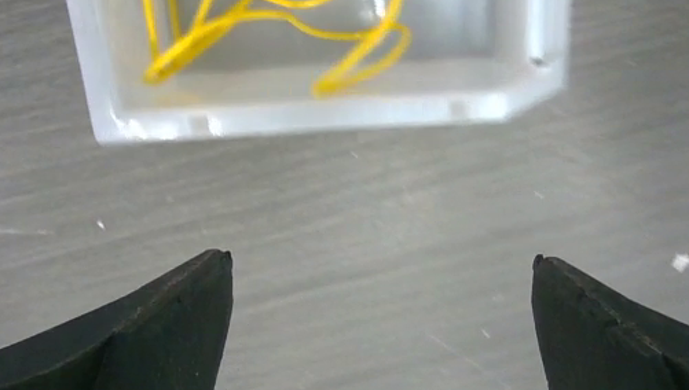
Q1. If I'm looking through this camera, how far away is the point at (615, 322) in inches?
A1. approx. 3.7in

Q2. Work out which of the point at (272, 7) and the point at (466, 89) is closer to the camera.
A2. the point at (466, 89)

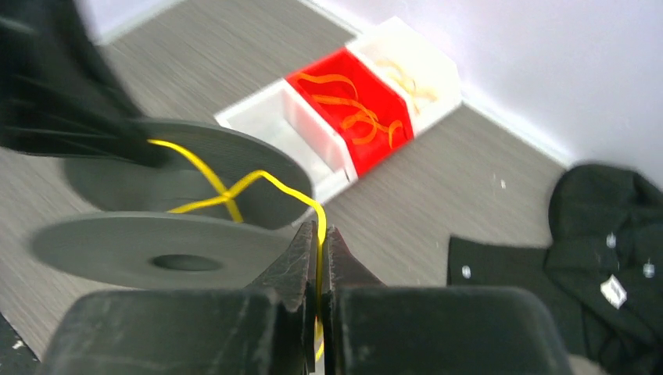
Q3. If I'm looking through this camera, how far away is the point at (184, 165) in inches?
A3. approx. 9.1in

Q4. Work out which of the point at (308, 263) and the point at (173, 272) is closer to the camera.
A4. the point at (308, 263)

